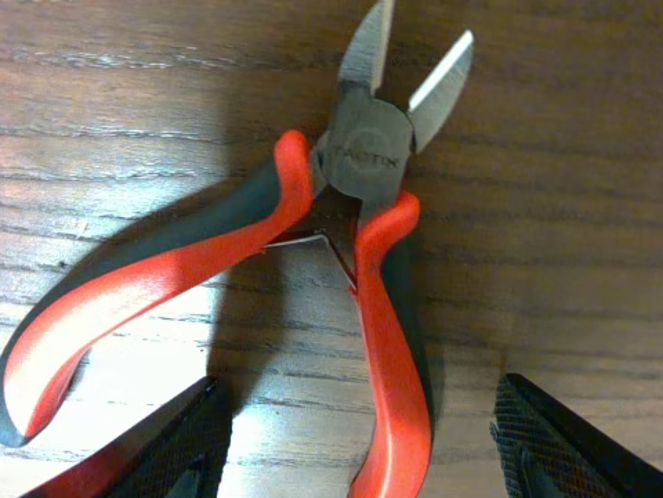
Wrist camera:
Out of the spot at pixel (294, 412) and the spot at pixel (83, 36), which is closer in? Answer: the spot at pixel (83, 36)
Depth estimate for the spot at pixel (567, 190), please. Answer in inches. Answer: about 3.2 inches
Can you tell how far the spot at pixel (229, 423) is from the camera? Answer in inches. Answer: about 3.9 inches
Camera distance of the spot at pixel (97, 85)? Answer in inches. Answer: about 2.9 inches
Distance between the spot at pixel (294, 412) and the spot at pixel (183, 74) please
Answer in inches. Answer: about 2.9 inches
